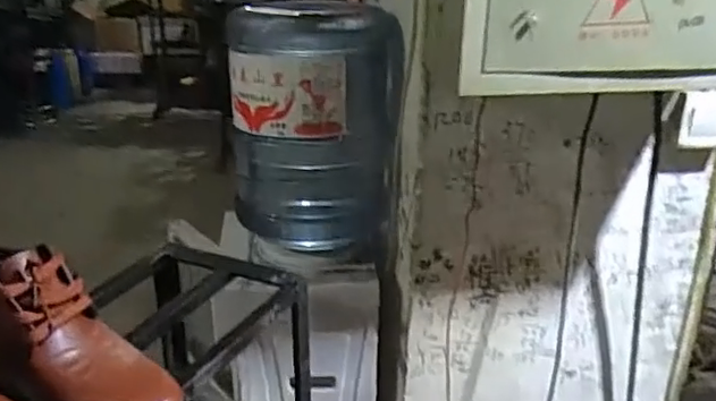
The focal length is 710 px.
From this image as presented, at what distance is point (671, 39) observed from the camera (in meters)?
0.851

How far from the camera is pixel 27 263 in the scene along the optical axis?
596mm

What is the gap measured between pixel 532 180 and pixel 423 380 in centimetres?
37.6

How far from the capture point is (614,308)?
1.180 meters

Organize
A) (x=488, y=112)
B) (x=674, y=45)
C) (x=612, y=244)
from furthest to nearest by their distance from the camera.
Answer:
(x=612, y=244) > (x=488, y=112) > (x=674, y=45)

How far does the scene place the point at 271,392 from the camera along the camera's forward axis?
1162 mm

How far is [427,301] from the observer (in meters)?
1.117

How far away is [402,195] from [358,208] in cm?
7.3

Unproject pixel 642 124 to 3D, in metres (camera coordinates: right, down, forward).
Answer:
(0.430, -0.116, 1.070)

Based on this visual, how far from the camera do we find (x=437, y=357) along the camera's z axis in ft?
3.766

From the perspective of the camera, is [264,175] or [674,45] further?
[264,175]

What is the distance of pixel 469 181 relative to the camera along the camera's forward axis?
1.023 meters

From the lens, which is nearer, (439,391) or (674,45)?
(674,45)

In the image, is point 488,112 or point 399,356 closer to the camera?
point 488,112

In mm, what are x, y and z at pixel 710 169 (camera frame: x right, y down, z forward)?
(554, -49, 1115)

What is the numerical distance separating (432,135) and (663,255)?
18.15 inches

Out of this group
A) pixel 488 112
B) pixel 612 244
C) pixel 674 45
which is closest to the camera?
pixel 674 45

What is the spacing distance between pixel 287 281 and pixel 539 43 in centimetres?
41.5

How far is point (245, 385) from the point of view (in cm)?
116.0

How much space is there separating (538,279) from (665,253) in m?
0.218

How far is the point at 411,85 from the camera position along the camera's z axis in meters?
1.003

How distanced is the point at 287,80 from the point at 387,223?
294mm

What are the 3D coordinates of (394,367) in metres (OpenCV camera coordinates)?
(0.062, 0.284, 1.199)
